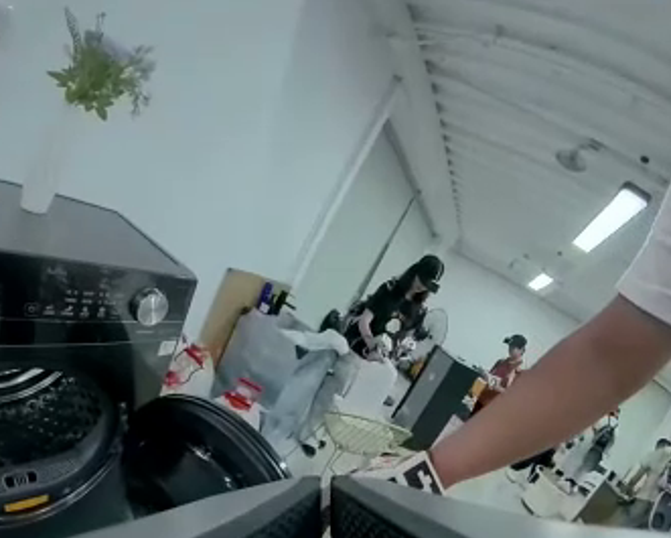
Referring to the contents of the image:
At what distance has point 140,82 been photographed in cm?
51.4

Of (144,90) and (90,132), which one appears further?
(90,132)

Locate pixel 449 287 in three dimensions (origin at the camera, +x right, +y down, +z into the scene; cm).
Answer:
(193.5, 27.1, 509.2)

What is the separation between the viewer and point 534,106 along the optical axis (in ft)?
6.118

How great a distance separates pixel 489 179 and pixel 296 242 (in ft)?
7.717

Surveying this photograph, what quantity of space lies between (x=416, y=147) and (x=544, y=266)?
9.622 feet

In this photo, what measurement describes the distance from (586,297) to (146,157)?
18.396 feet

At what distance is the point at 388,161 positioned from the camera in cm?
285.1

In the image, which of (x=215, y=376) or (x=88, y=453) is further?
(x=215, y=376)

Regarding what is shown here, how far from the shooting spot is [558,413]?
29.5cm

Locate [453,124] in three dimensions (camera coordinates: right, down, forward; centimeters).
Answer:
(105.7, -133.9, 268.8)

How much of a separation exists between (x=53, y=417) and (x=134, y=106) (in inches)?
27.16

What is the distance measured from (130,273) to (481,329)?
16.812 feet

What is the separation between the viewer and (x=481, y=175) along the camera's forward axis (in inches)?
125.89

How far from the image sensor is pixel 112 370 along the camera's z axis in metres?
0.457

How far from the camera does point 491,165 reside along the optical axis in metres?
2.892

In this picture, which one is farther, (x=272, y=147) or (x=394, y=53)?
(x=394, y=53)

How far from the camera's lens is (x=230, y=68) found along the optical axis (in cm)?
117.4

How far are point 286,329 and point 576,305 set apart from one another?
4.763m

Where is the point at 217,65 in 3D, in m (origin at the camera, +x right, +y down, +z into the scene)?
(-0.457, -0.837, 1.128)

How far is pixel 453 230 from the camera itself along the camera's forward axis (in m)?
5.228

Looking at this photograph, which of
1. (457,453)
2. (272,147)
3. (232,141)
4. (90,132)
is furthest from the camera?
(272,147)

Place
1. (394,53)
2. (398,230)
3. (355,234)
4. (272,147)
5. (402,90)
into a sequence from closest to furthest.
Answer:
(272,147)
(394,53)
(402,90)
(355,234)
(398,230)
